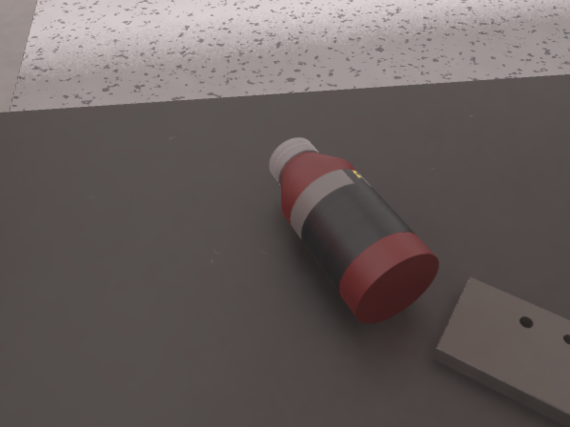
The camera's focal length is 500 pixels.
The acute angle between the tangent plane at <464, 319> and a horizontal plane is 0 deg.
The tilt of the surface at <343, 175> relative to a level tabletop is 12 deg.
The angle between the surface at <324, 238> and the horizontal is 59 deg.
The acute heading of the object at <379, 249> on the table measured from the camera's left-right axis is 63 deg.
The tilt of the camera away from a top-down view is 44 deg.
